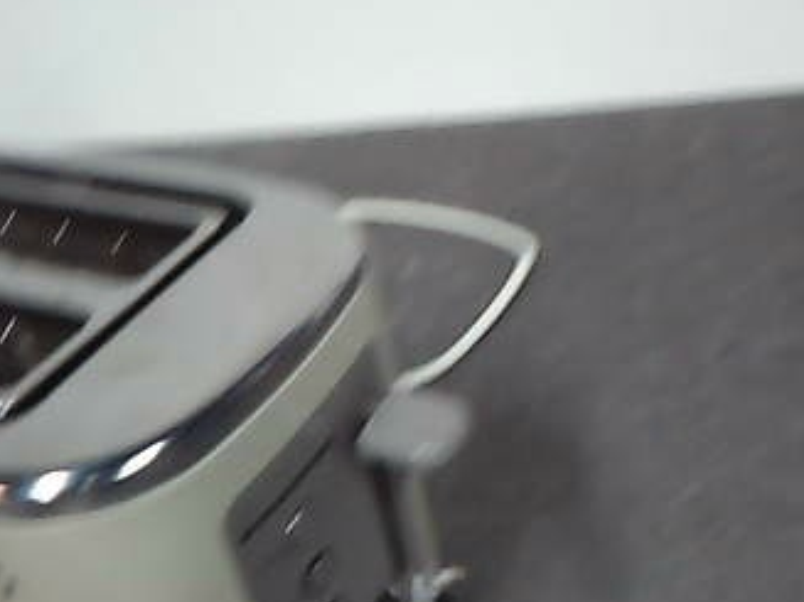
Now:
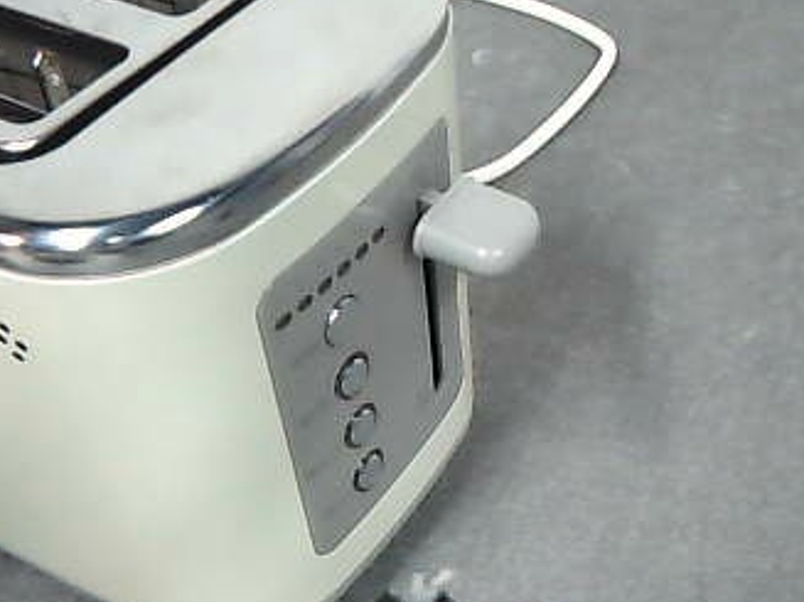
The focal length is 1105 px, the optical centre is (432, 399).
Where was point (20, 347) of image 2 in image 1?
[7, 589]
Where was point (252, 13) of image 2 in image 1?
[194, 273]
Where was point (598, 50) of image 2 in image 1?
[515, 253]
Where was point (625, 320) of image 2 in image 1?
[573, 493]
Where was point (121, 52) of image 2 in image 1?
[82, 318]
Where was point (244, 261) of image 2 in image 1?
[207, 485]
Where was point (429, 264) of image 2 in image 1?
[375, 465]
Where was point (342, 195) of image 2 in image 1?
[289, 416]
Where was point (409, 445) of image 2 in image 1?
out of view
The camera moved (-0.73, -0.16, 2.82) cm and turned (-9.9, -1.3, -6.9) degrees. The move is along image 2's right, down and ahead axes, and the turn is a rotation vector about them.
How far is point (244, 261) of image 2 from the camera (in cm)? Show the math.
Same point in image 1: (207, 485)
Lens distortion: small
With the camera's turn undone = (207, 485) rotated by (9.9, 1.3, 6.9) degrees = (235, 268)
Disparity in x = 235 - 244 = -9 px, too small to triangulate
Estimated depth ≈ 24.4 cm
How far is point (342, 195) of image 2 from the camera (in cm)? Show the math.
Same point in image 1: (289, 416)
Lens distortion: small
With the camera's turn undone = (289, 416) rotated by (9.9, 1.3, 6.9) degrees = (323, 208)
Disparity in x = 323 - 342 = -19 px
Pixels from centre = 323 - 432 = -109 px
Depth = (focal length × move right - pixels from centre × move ahead) / disparity = (1105 × (-0.73) - (-109) × 2.82) / (-19) = (-806.65 - (-307.38)) / (-19) = -499.27 / (-19) = 26.3 cm
